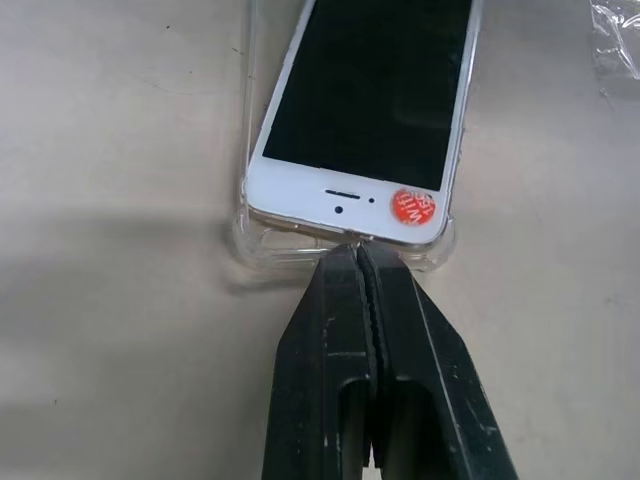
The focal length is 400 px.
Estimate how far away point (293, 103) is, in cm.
12.1
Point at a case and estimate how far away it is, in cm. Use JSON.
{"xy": [274, 245], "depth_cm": 10.5}
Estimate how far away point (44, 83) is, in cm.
11.6
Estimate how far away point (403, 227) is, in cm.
10.8
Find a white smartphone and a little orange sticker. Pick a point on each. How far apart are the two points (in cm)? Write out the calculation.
White smartphone: pixel (356, 152), depth ≈ 11.4 cm
Little orange sticker: pixel (414, 207), depth ≈ 11.1 cm
Gap across the image ≈ 2.3 cm
Depth gap = 11.4 − 11.1 = 0.3 cm
Total distance = √(gap across the image² + depth gap²) = √(2.3² + 0.3²) = 2.3 cm
